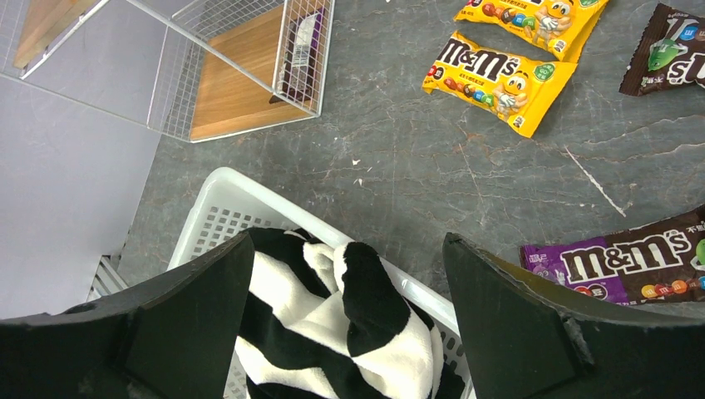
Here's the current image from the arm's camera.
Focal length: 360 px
Prompt: Which direction in the image, down or up, should the white lattice basket near (239, 205) be moved toward the dark purple packet near (638, 266)?
Response: down

Prompt: Would a person carrying the dark purple packet near (638, 266) over to the white lattice basket near (239, 205) have to move it toward the right or the left side of the photo?
Response: left

Prompt: Seen from the camera, does the white lattice basket near (239, 205) appear farther or closer than the dark purple packet near (638, 266)?
Response: farther

